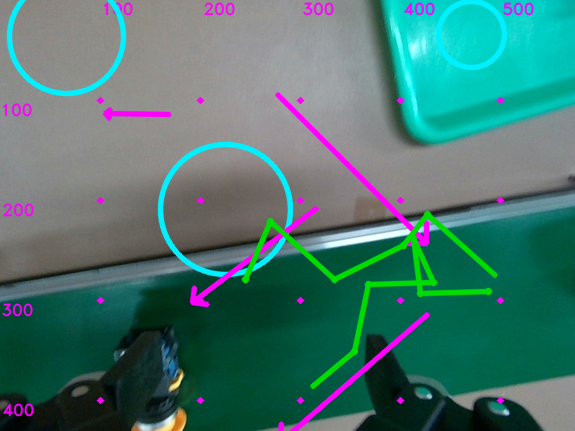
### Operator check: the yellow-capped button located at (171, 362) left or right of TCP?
I'm going with left.

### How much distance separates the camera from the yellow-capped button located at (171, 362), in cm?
24.8 cm.

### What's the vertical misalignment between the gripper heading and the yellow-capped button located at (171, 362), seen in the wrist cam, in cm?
Should be 5.4 cm down.

